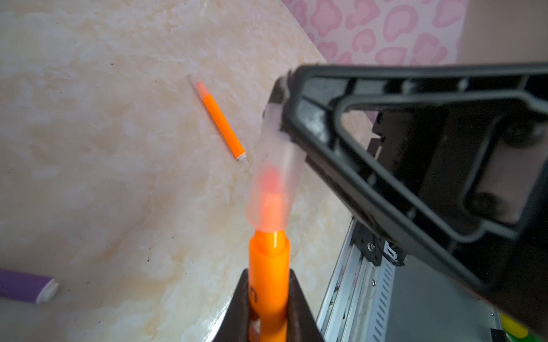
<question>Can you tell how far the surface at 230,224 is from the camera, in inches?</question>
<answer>9.4 in</answer>
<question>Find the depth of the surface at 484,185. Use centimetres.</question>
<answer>5.9 cm</answer>
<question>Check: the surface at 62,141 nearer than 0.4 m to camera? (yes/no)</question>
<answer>yes</answer>
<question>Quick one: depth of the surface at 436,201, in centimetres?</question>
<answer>6.6 cm</answer>
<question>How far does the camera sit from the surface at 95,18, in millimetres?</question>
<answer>239 mm</answer>
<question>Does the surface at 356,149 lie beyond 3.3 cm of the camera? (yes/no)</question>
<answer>yes</answer>
